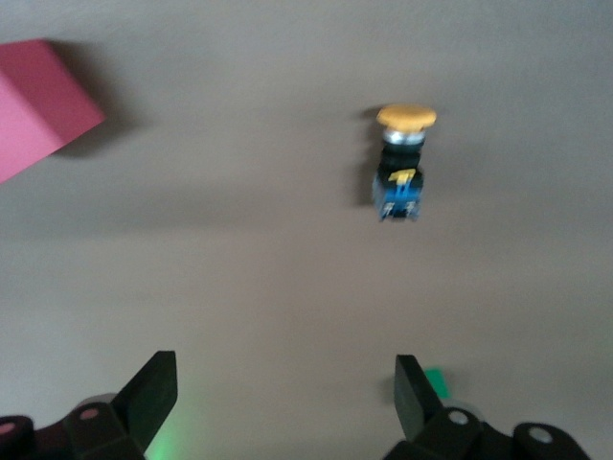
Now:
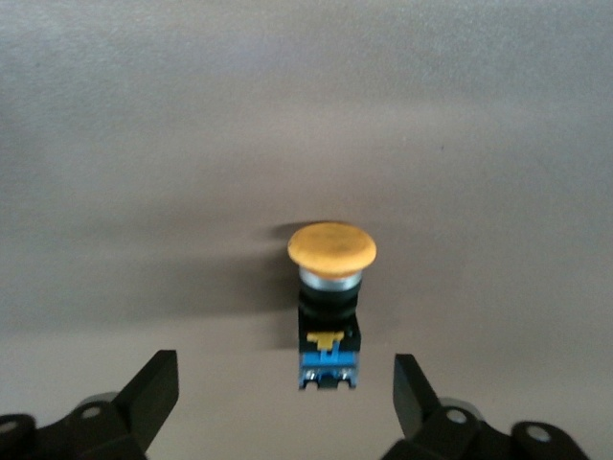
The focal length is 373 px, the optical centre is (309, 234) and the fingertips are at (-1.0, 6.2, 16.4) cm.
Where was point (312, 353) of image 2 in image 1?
[391, 189]
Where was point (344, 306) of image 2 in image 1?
[412, 155]
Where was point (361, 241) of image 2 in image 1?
[426, 110]
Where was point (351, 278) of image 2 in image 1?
[418, 135]
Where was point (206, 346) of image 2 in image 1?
[308, 203]
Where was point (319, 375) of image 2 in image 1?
[394, 209]
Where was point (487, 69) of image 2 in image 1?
out of view
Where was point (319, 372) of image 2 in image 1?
[394, 206]
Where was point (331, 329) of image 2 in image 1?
[404, 171]
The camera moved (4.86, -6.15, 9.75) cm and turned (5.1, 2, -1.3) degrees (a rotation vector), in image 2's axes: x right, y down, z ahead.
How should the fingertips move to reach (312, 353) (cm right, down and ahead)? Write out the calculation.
In image 1: (391, 189)
Lens distortion: small
Without the rotation = (391, 189) rotated by (-5.1, -2, 1.3) degrees = (378, 224)
Parallax in y = 224 − 353 = -129 px
Pixels from centre = 224 − 234 = -10 px
Depth = (focal length × move down − pixels from centre × move ahead) / parallax = (373 × (-6.15) − (-10) × 9.75) / (-129) = (-2293.95 − (-97.5)) / (-129) = -2196.45 / (-129) = 17.0 cm
Right of the camera = (x − centre x) × depth / focal length = (312 − 309) × 17.0 / 373 = 0.1 cm
Down from the camera = (y − centre y) × depth / focal length = (353 − 234) × 17.0 / 373 = 5.4 cm
Offset = (right, down, depth) − fingertips = (0.1, 5.4, 17.0) − (-1.0, 6.2, 16.4) = (1.1, -0.8, 0.6) cm
Is that point where the fingertips would close? maybe
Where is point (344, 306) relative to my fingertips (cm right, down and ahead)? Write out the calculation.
In image 1: (412, 155)
Lens distortion: small
Without the rotation = (412, 155) rotated by (-5.1, -2, 1.3) degrees = (398, 192)
Parallax in y = 192 − 306 = -114 px
Pixels from centre = 192 − 234 = -42 px
Depth = (focal length × move down − pixels from centre × move ahead) / parallax = (373 × (-6.15) − (-42) × 9.75) / (-114) = (-2293.95 − (-409.5)) / (-114) = -1884.45 / (-114) = 16.5 cm
Right of the camera = (x − centre x) × depth / focal length = (344 − 309) × 16.5 / 373 = 1.5 cm
Down from the camera = (y − centre y) × depth / focal length = (306 − 234) × 16.5 / 373 = 3.2 cm
Offset = (right, down, depth) − fingertips = (1.5, 3.2, 16.5) − (-1.0, 6.2, 16.4) = (2.5, -3.0, 0.1) cm
Is that point where the fingertips would close? no
